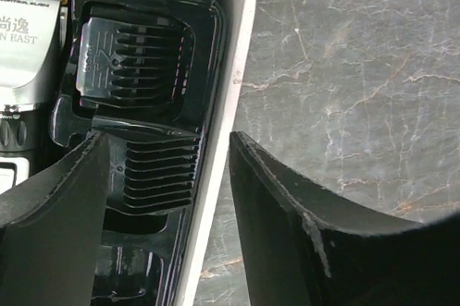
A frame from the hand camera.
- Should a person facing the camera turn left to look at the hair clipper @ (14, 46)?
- no
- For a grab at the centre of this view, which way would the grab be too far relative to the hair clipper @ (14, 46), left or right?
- right
